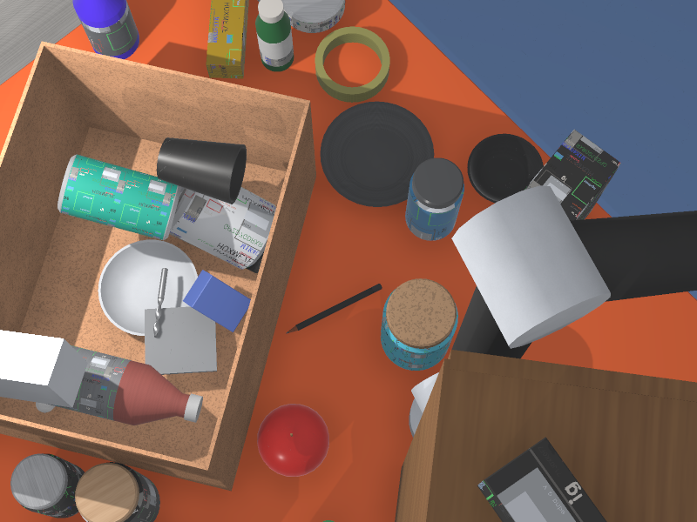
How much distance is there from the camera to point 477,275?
67.3 cm

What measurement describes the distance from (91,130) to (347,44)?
0.35 m

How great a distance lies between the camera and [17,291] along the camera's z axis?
128.2 cm

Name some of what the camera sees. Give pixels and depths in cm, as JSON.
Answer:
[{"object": "can", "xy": [118, 197], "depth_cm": 117.4}]

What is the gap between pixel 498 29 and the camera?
89.49 inches

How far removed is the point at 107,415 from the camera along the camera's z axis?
1.21 meters

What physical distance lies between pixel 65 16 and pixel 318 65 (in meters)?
0.42

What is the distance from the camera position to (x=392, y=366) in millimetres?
1310

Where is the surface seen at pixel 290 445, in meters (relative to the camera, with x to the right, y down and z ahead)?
(-0.064, 0.203, 1.209)

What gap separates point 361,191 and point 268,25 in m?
0.23

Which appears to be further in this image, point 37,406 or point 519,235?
point 37,406

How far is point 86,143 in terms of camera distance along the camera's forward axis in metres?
1.39

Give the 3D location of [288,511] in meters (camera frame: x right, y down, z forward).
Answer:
(-0.068, 0.288, 1.261)

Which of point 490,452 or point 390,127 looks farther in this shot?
point 390,127

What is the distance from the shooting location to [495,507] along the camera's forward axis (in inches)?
25.56

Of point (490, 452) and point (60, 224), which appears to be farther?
point (60, 224)

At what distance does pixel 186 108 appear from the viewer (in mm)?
1262

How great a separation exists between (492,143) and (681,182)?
3.062ft
